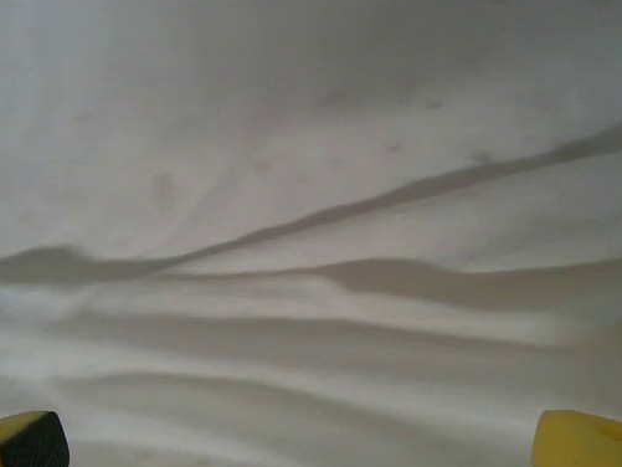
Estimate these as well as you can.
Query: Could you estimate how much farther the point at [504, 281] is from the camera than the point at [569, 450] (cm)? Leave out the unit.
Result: 3.5
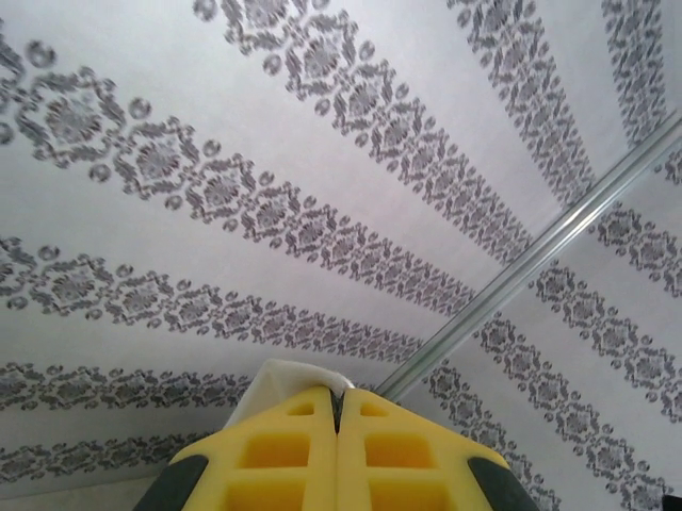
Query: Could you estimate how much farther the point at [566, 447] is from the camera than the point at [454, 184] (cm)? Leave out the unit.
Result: 13.4
